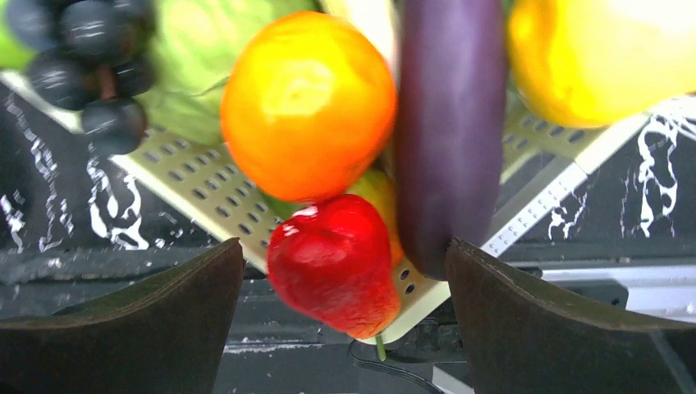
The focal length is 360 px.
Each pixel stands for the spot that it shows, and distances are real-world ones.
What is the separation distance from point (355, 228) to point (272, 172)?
0.040 metres

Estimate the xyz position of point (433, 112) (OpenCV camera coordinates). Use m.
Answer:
(0.033, -0.035, 0.139)

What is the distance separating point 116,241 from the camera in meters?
0.272

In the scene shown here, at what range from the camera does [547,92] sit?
0.126 meters

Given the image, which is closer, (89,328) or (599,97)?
(89,328)

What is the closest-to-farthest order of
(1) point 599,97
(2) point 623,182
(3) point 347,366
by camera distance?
(1) point 599,97, (2) point 623,182, (3) point 347,366

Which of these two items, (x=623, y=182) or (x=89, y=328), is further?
(x=623, y=182)

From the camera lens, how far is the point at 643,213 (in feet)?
0.861

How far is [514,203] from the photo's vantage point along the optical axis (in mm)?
182

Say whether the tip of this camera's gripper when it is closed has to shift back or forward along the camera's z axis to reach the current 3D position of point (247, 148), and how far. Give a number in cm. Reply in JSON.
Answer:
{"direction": "back", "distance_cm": 1.9}

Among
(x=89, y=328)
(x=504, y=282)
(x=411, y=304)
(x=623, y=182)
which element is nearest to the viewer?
(x=89, y=328)

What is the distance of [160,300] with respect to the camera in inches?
3.30

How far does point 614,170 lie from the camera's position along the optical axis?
251 mm

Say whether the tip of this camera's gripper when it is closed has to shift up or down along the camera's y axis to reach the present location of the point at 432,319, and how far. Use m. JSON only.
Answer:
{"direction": "down", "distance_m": 0.079}

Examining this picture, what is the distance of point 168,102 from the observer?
0.150 meters

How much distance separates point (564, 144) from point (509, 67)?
0.208 ft

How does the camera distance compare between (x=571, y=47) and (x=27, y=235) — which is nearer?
(x=571, y=47)

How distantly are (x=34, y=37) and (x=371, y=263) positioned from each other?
0.132 meters

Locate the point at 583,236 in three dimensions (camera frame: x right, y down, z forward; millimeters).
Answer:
(180, 28, 270)

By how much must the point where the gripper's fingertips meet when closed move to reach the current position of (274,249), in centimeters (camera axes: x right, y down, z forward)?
(-3.1, 0.3, 0.7)

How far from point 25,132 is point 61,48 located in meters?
0.203

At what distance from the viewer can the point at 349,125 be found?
0.127 meters

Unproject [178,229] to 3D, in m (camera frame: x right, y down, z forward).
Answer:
(-0.129, 0.022, 0.268)

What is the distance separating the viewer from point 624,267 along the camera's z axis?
28.0 centimetres

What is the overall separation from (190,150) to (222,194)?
3.1 cm

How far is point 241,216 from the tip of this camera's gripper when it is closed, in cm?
7.5
